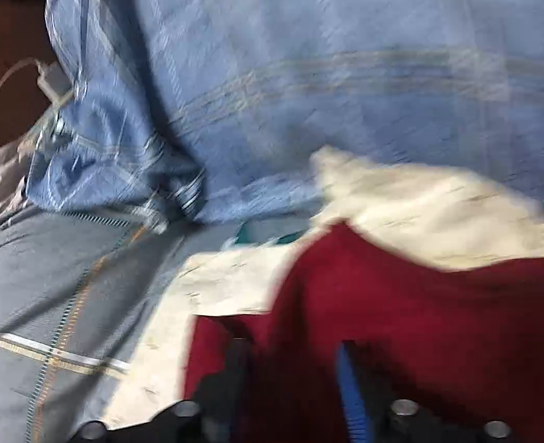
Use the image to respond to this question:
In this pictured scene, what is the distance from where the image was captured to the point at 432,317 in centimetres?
11.3

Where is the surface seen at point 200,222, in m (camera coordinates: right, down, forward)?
(-0.075, 0.000, 0.330)

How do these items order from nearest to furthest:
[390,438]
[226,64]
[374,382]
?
[390,438]
[374,382]
[226,64]

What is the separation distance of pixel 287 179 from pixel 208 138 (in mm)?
79

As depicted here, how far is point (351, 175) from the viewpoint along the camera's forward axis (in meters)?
0.204

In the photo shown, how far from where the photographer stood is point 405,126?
0.170m

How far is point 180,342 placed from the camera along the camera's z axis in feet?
0.655

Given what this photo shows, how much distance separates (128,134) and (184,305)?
18.3 cm

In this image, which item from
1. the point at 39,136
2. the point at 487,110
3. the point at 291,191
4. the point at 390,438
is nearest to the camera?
the point at 390,438

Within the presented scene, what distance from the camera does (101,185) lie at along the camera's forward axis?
0.963 feet

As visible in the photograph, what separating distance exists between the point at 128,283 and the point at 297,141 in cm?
21.5

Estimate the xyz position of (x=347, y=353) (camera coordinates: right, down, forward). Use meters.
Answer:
(0.026, 0.045, 0.102)

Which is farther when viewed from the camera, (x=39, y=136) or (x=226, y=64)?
(x=39, y=136)

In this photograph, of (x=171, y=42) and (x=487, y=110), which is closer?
(x=487, y=110)

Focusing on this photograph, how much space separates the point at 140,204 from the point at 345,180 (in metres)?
0.212

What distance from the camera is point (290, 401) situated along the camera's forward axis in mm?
106

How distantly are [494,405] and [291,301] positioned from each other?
9.8 cm

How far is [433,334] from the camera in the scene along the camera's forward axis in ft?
0.357

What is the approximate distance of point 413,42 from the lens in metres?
0.140

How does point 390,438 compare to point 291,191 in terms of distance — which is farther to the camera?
point 291,191

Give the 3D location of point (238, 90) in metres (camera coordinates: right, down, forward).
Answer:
(-0.025, -0.096, 0.219)

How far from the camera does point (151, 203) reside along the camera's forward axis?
313 mm

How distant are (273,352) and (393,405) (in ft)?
0.200
